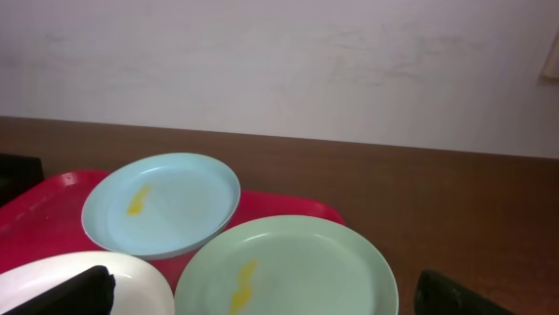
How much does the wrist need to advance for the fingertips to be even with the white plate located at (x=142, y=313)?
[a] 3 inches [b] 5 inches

b

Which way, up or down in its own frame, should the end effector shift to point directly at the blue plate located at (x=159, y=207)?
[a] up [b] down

b

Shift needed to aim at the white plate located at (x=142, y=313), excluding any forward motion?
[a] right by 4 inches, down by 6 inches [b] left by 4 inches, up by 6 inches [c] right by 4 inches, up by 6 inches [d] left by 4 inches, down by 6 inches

d

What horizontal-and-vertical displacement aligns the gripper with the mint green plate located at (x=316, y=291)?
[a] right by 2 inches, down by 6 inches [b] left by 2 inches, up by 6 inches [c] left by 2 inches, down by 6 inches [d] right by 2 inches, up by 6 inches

a

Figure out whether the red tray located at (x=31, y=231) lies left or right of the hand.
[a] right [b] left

b

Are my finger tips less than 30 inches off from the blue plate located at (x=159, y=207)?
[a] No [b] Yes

b

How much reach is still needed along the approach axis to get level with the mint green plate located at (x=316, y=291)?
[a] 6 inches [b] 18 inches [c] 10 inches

a

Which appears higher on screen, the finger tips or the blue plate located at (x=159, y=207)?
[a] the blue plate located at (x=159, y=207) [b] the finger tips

a

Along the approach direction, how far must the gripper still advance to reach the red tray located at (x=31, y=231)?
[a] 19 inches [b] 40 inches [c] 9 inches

c

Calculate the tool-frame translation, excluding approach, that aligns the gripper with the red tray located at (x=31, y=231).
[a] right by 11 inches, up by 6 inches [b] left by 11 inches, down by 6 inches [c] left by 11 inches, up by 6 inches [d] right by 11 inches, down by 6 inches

b

